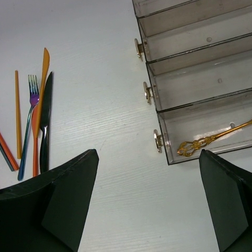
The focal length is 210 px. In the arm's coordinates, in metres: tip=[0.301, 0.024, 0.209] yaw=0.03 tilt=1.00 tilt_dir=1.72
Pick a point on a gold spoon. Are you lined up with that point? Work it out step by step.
Gold spoon: at (244, 126)
Where the gripper would land if it went straight down: (172, 153)
Error right in the image ~ 0.118 m
Error up in the image ~ 0.042 m
Image right, in the arm's axes = (cos(yaw), sin(yaw)) = (cos(0.03), sin(0.03)) = (1.000, 0.030)
Image up, in the arm's axes = (-sin(yaw), cos(yaw)) = (-0.030, 1.000)
Move = error right * image right + error up * image up = 0.118 * (1.000, 0.030) + 0.042 * (-0.030, 1.000) = (0.117, 0.046) m
New position = tip + move = (0.301, 0.024) + (0.117, 0.046) = (0.418, 0.070) m
Distance to move = sqrt(0.117**2 + 0.046**2) = 0.126 m
Lined up (within 0.02 m)? 0.126 >= 0.02, so no
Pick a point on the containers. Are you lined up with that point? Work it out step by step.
Containers: at (217, 53)
Where the gripper would land if it went straight down: (172, 153)
Error right in the image ~ 0.081 m
Error up in the image ~ 0.162 m
Image right, in the arm's axes = (cos(yaw), sin(yaw)) = (cos(0.03), sin(0.03)) = (1.000, 0.030)
Image up, in the arm's axes = (-sin(yaw), cos(yaw)) = (-0.030, 1.000)
Move = error right * image right + error up * image up = 0.081 * (1.000, 0.030) + 0.162 * (-0.030, 1.000) = (0.076, 0.164) m
New position = tip + move = (0.301, 0.024) + (0.076, 0.164) = (0.377, 0.188) m
Distance to move = sqrt(0.076**2 + 0.164**2) = 0.181 m
Lined up (within 0.02 m)? 0.181 >= 0.02, so no
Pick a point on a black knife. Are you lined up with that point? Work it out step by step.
Black knife: at (45, 120)
Where the gripper would land if it went straight down: (172, 153)
Error right in the image ~ -0.245 m
Error up in the image ~ 0.065 m
Image right, in the arm's axes = (cos(yaw), sin(yaw)) = (cos(0.03), sin(0.03)) = (1.000, 0.030)
Image up, in the arm's axes = (-sin(yaw), cos(yaw)) = (-0.030, 1.000)
Move = error right * image right + error up * image up = -0.245 * (1.000, 0.030) + 0.065 * (-0.030, 1.000) = (-0.247, 0.058) m
New position = tip + move = (0.301, 0.024) + (-0.247, 0.058) = (0.054, 0.082) m
Distance to move = sqrt((-0.247)**2 + 0.058**2) = 0.254 m
Lined up (within 0.02 m)? 0.254 >= 0.02, so no
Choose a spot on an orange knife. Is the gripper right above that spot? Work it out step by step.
Orange knife: at (41, 100)
Where the gripper would land if it went straight down: (172, 153)
Error right in the image ~ -0.258 m
Error up in the image ~ 0.108 m
Image right, in the arm's axes = (cos(yaw), sin(yaw)) = (cos(0.03), sin(0.03)) = (1.000, 0.030)
Image up, in the arm's axes = (-sin(yaw), cos(yaw)) = (-0.030, 1.000)
Move = error right * image right + error up * image up = -0.258 * (1.000, 0.030) + 0.108 * (-0.030, 1.000) = (-0.261, 0.100) m
New position = tip + move = (0.301, 0.024) + (-0.261, 0.100) = (0.040, 0.124) m
Distance to move = sqrt((-0.261)**2 + 0.100**2) = 0.280 m
Lined up (within 0.02 m)? 0.280 >= 0.02, so no
